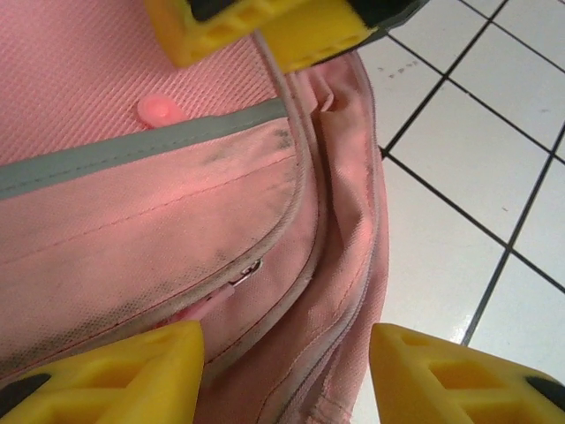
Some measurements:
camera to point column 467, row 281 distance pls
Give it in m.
0.209

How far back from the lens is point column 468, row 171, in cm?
24.2

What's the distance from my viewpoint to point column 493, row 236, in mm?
225

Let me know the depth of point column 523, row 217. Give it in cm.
23.6

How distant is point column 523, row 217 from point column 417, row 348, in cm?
21.2

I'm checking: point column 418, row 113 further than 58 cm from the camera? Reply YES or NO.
NO

